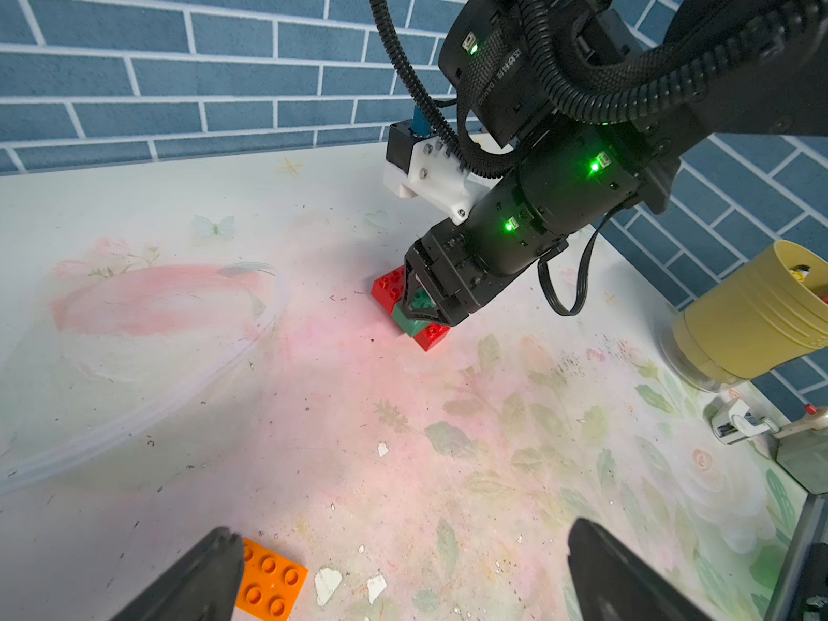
**Question:** After a horizontal flip of this frame, like a selfie preview, where would the orange lego near <272, 583> appear: left or right?
**Answer:** right

**Question:** After turning the picture upside down, would the red studded plastic brick near <386, 296> end up nearer the top edge than the orange lego near <272, 583>?
**Answer:** no

**Question:** Suppose a depth-based mist overlay is applied to the picture. Which of the orange lego near <272, 583> or the red studded plastic brick near <386, 296> would be hidden more by the mist?
**Answer:** the red studded plastic brick

